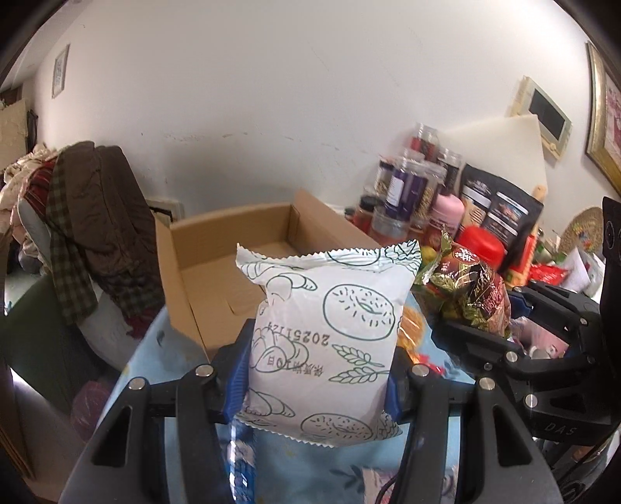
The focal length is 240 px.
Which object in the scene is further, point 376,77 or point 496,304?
point 376,77

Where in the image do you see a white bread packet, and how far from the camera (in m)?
(330,333), 0.084 m

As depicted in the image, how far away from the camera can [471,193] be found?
1.480 ft

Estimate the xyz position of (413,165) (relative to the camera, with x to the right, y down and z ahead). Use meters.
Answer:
(0.188, -0.176, 0.377)

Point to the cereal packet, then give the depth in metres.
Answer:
(472,295), 0.102 metres

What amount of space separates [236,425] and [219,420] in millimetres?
182

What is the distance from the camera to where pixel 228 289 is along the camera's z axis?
0.37m

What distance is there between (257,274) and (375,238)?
39.4 centimetres

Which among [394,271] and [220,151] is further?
[220,151]

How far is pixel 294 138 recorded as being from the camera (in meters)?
0.59

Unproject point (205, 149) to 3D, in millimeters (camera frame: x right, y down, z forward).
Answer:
(-337, -366, 661)

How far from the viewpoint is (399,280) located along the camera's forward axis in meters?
0.10

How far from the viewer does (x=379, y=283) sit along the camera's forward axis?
0.311 feet

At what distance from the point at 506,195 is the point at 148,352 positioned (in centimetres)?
70.0

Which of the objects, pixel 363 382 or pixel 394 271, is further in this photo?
pixel 394 271

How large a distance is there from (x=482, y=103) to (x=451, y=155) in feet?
0.70

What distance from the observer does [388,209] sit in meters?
0.43

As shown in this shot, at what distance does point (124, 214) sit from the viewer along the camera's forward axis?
0.61 metres

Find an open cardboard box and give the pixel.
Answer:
(233, 264)

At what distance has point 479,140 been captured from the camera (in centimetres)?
43.0
